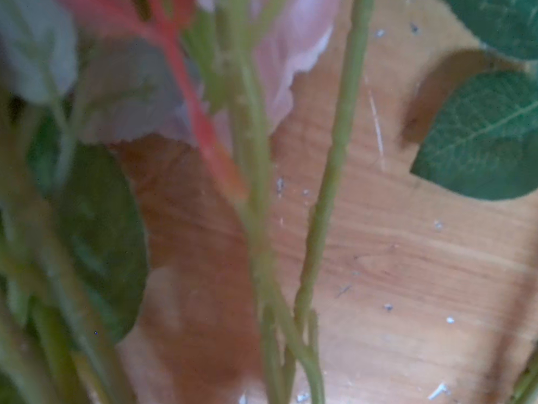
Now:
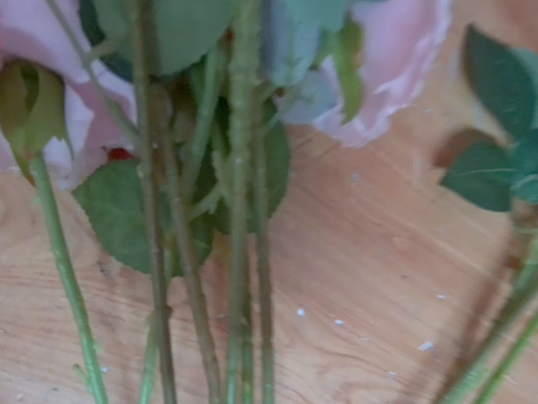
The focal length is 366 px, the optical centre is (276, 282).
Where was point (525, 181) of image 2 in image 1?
out of view
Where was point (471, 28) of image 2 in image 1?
out of view
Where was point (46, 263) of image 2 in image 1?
out of view
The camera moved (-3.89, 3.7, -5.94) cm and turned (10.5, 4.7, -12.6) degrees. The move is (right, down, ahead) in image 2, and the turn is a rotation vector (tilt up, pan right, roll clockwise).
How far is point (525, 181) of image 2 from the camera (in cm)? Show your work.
Same point in image 1: out of view, so can't triangulate
Depth by eye ≈ 17.4 cm
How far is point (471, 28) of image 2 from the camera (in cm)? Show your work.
Same point in image 1: out of view, so can't triangulate
Depth by eye ≈ 16.7 cm
